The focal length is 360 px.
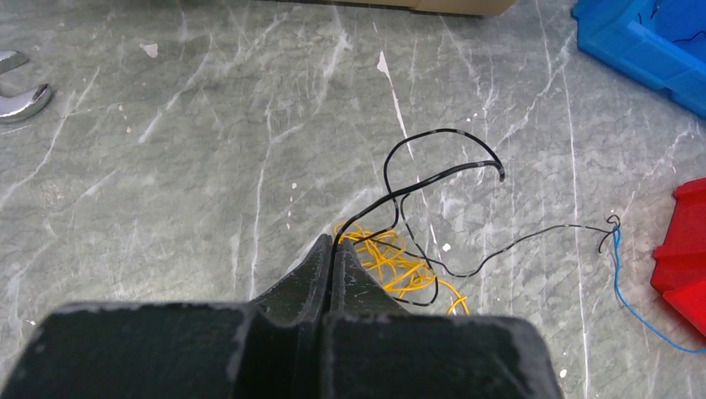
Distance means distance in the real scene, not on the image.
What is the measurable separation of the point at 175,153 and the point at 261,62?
3.74 inches

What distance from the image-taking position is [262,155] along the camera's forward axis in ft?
0.833

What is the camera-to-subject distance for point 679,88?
16.04 inches

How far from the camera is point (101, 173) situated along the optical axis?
0.713 ft

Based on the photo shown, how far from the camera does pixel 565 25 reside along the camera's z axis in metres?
0.411

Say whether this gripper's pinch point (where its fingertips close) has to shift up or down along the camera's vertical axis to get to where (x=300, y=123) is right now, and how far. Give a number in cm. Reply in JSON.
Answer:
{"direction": "up", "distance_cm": 7.6}

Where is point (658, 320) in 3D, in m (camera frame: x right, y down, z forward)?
(0.294, 0.114, 0.341)

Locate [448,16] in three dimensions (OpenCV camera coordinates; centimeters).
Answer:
(9.4, -18.2, 35.0)

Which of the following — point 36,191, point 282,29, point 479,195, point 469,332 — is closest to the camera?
point 469,332

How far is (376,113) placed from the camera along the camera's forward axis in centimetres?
29.4

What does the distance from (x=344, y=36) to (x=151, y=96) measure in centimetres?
15.9

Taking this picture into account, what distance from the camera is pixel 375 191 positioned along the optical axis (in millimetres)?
276

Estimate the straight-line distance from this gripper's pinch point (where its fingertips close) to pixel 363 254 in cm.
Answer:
11.3

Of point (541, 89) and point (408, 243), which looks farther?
point (541, 89)

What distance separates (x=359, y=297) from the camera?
8.5cm

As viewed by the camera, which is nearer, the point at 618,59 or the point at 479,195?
the point at 479,195

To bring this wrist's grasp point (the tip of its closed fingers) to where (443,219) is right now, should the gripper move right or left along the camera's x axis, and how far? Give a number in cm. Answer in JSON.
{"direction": "right", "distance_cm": 7.9}

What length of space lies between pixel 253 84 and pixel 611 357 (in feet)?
1.234

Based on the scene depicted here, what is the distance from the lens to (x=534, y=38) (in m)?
0.386

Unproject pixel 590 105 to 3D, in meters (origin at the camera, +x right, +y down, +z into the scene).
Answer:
(0.261, -0.106, 0.389)

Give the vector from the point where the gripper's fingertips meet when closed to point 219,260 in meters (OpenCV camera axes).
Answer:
(-0.078, 0.020, 0.078)

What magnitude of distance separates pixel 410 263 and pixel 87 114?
23.8cm

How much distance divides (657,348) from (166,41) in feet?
1.610

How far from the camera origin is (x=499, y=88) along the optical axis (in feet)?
1.143

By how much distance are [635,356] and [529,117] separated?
0.238 m

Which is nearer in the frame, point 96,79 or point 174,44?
point 96,79

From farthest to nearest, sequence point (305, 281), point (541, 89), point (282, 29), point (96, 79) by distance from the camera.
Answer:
1. point (541, 89)
2. point (282, 29)
3. point (96, 79)
4. point (305, 281)
